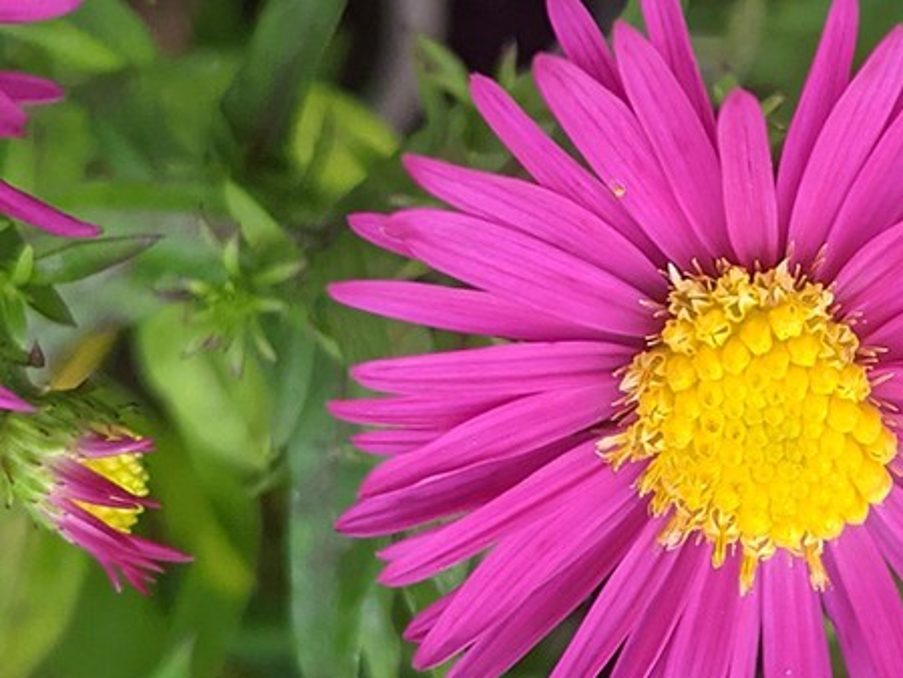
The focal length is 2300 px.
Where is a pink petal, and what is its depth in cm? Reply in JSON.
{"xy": [819, 93], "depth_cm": 9.2}
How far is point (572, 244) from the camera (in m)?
0.095
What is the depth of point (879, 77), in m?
0.091
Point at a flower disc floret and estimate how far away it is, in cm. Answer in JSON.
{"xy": [753, 417], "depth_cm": 10.0}
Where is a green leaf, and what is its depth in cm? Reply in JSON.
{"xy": [326, 584], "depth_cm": 10.2}
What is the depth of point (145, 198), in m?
0.101
